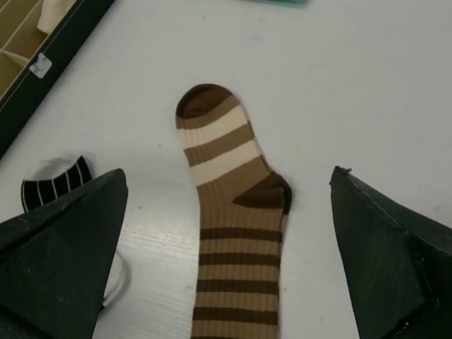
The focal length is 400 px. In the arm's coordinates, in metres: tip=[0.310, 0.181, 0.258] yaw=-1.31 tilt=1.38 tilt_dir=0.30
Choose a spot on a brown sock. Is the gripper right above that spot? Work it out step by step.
Brown sock: pixel (245, 198)
Spot straight below the gripper: (299, 277)
Offset right in the image ≈ -0.049 m
Offset up in the image ≈ 0.077 m
Image right, in the arm's axes = (cos(yaw), sin(yaw)) = (cos(-1.31), sin(-1.31)) = (0.258, -0.966)
Image up, in the arm's axes = (-sin(yaw), cos(yaw)) = (0.966, 0.258)
Move = offset right · image right + offset up · image up = -0.049 · (0.258, -0.966) + 0.077 · (0.966, 0.258) = (0.062, 0.067) m
Goal = tip + move = (0.310, 0.181) + (0.062, 0.067) = (0.372, 0.248) m
Length of the move = √(0.062² + 0.067²) = 0.091 m
Lined up (within 0.02 m)? 0.091 ≥ 0.02, so no
